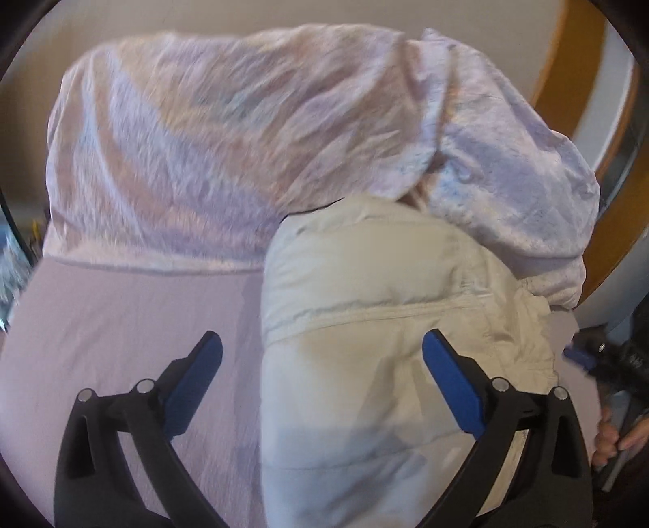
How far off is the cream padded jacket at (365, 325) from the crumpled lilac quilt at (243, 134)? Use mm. 203
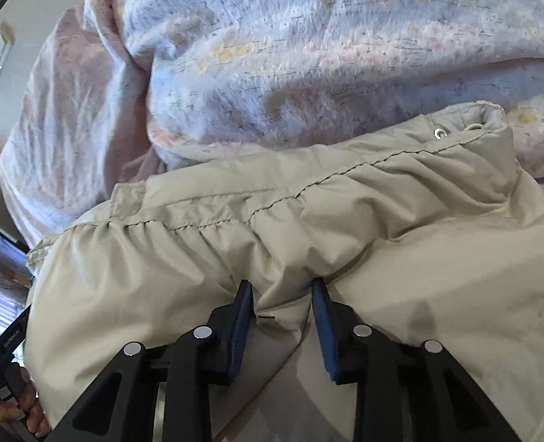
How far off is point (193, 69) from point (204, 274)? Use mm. 142
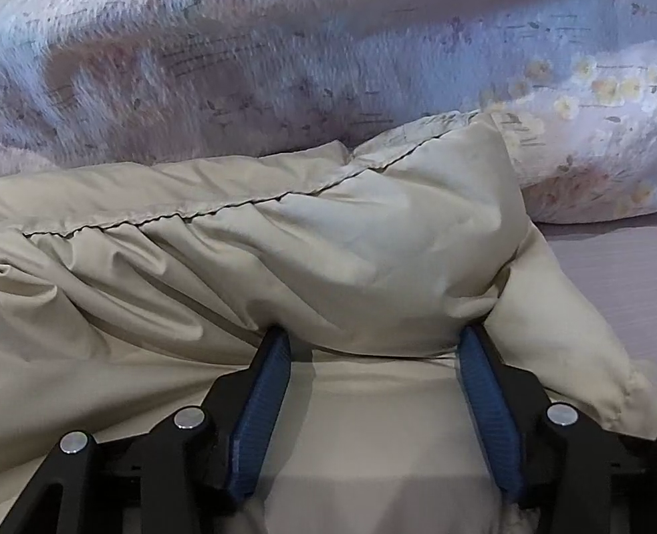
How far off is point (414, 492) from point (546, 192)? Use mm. 96
